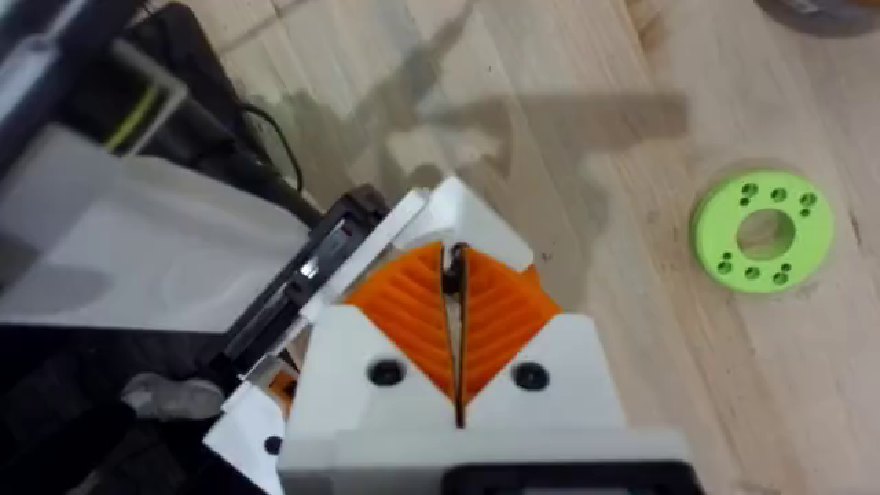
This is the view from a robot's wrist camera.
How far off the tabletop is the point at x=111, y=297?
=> 25.2 centimeters.
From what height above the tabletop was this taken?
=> 38.4 centimeters.
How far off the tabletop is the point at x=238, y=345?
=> 19.4 centimeters.
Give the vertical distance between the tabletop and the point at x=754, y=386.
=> 0.0 centimeters.
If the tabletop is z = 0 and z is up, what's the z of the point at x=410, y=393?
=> 30.6 centimeters.
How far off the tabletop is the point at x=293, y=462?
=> 32.2 centimeters.
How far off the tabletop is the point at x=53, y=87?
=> 29.3 centimeters.
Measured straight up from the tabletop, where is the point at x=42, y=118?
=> 29.3 centimeters.
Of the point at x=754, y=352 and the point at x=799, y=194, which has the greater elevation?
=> The point at x=799, y=194.
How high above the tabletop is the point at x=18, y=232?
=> 28.3 centimeters.
